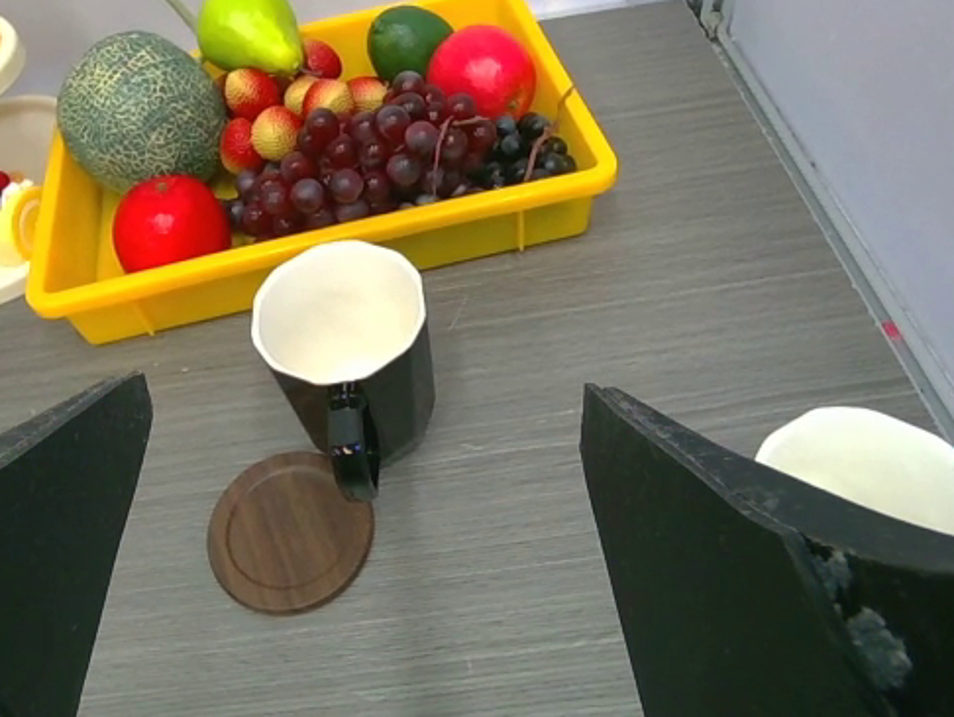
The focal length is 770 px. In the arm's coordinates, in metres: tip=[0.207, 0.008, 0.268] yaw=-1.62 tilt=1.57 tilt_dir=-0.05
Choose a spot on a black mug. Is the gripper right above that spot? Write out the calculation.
Black mug: at (338, 309)
Spot straight below the gripper: (467, 711)
Gap right in the image ≈ -0.045 m
Gap up in the image ≈ 0.166 m
Image right, in the arm's axes = (cos(yaw), sin(yaw)) = (cos(-1.62), sin(-1.62)) = (-0.049, -0.999)
Image up, in the arm's axes = (-sin(yaw), cos(yaw)) = (0.999, -0.049)
Move = gap right · image right + gap up · image up = -0.045 · (-0.049, -0.999) + 0.166 · (0.999, -0.049) = (0.168, 0.037) m
Goal = tip + move = (0.207, 0.008) + (0.168, 0.037) = (0.375, 0.045) m
Distance to move = √(0.168² + 0.037²) = 0.172 m
Lined up (within 0.02 m)? 0.172 ≥ 0.02, so no
